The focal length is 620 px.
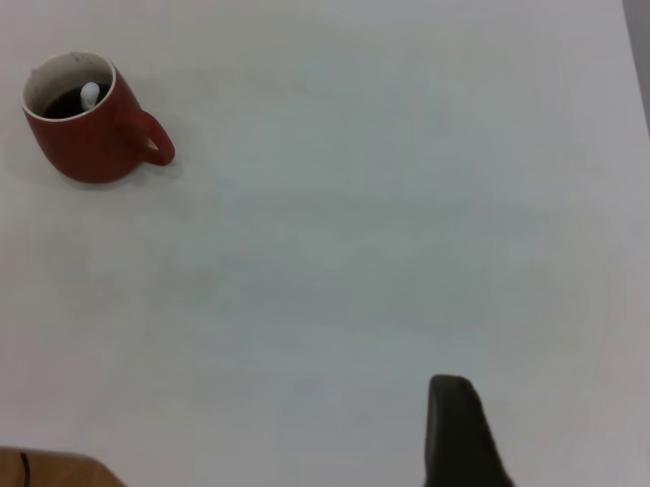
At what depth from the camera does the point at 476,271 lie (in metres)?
0.528

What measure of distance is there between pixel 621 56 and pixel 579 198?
18.9cm

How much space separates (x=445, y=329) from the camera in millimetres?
505

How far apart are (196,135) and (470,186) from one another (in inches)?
10.49

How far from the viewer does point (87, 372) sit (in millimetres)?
494

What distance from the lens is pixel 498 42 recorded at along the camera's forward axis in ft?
2.146

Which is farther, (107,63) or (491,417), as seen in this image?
(107,63)

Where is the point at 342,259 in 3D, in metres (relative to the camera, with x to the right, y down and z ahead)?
(0.020, 0.009, 0.537)

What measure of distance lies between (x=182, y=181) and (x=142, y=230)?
0.061 m

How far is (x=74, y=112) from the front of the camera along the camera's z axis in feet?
1.839

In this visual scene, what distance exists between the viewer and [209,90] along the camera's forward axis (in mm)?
630

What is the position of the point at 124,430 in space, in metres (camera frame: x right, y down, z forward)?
(-0.148, 0.138, 0.471)

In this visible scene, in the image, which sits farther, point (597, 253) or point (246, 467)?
point (597, 253)

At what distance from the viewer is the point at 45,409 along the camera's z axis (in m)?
0.480

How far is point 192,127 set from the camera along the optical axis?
0.608 metres

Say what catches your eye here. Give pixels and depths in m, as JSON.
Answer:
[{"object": "cup", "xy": [91, 128], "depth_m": 0.516}]

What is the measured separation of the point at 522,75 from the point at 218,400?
0.435 meters
